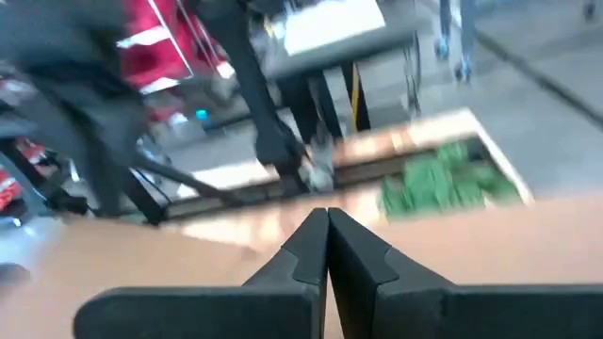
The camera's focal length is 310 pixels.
- What's the camera's distance to the surface at (266, 184)?
1) 1192 mm
2) 769 mm
- 2
- Which object lies further away from the lens, the surface at (361, 191) or the surface at (90, 161)?
1) the surface at (361, 191)
2) the surface at (90, 161)
- 1
- How far back is the surface at (292, 178) relative to the surface at (347, 232), as seen by the camera?
1) 1071 mm
2) 4036 mm
3) 552 mm
4) 2079 mm
- 3
- What's the camera's distance to the surface at (460, 142)?
1) 656 mm
2) 324 mm
3) 160 mm
4) 1329 mm
- 1
- Would you say the surface at (193, 209) sits under 1200 mm away from the camera?
1) Yes
2) No
- 1
